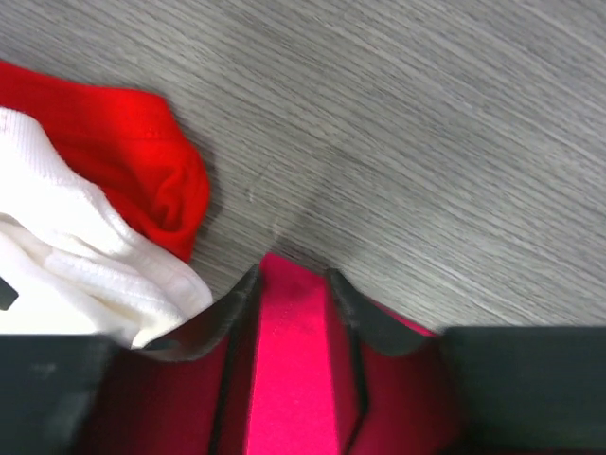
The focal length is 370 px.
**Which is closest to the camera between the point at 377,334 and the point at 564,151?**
The point at 377,334

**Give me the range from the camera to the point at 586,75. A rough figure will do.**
About 13 centimeters

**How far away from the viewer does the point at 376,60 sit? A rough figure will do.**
About 13 centimeters

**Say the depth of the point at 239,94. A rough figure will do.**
About 14 centimeters

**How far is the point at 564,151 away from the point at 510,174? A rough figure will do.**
About 2 centimeters

